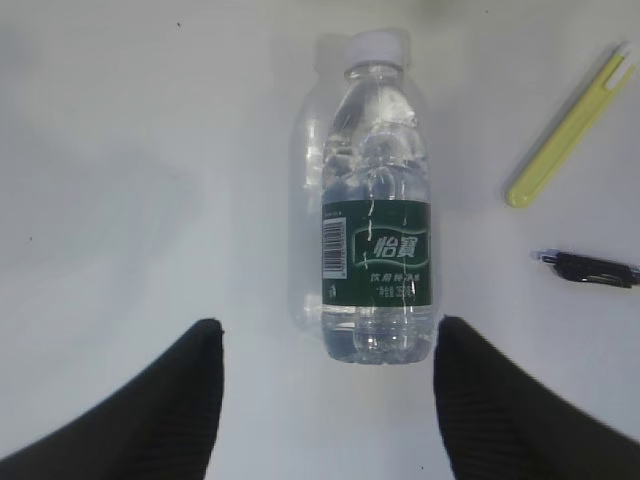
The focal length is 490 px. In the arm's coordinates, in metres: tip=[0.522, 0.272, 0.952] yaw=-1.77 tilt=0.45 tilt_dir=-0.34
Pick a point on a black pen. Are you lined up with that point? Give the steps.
Black pen: pixel (578, 269)
Going straight down, the gripper lands at: (306, 298)
Offset right in the image ≈ 0.165 m
Offset up in the image ≈ 0.019 m
Image right, in the arm's axes = (cos(yaw), sin(yaw)) = (cos(-1.77), sin(-1.77)) = (-0.198, -0.980)
Image up, in the arm's axes = (-sin(yaw), cos(yaw)) = (0.980, -0.198)
Move = offset right × image right + offset up × image up = 0.165 × (-0.198, -0.980) + 0.019 × (0.980, -0.198) = (-0.014, -0.165) m
Goal = tip + move = (0.522, 0.272) + (-0.014, -0.165) = (0.508, 0.107) m
Length of the move = √((-0.014)² + (-0.165)²) = 0.166 m
Lined up (within 0.02 m)? 0.166 ≥ 0.02, so no
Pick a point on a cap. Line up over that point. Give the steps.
Cap: pixel (376, 45)
Going straight down, the gripper lands at: (306, 298)
Offset right in the image ≈ 0.036 m
Offset up in the image ≈ 0.140 m
Image right, in the arm's axes = (cos(yaw), sin(yaw)) = (cos(-1.77), sin(-1.77)) = (-0.198, -0.980)
Image up, in the arm's axes = (-sin(yaw), cos(yaw)) = (0.980, -0.198)
Move = offset right × image right + offset up × image up = 0.036 × (-0.198, -0.980) + 0.140 × (0.980, -0.198) = (0.130, -0.063) m
Goal = tip + move = (0.522, 0.272) + (0.130, -0.063) = (0.652, 0.209) m
Length of the move = √(0.130² + (-0.063)²) = 0.144 m
Lined up before moving (within 0.02 m)? 0.144 ≥ 0.02, so no
